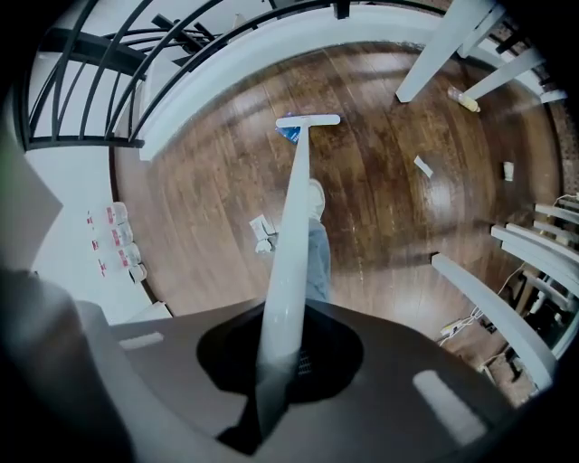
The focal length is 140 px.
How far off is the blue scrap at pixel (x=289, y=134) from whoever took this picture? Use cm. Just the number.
47.5
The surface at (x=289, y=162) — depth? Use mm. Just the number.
533
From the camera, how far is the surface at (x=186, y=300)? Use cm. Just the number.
105.6
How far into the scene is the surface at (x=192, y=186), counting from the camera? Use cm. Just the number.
69.3
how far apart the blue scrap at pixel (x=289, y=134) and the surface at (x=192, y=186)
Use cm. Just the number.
62.2
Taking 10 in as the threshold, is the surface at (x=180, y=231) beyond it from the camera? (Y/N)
Y.
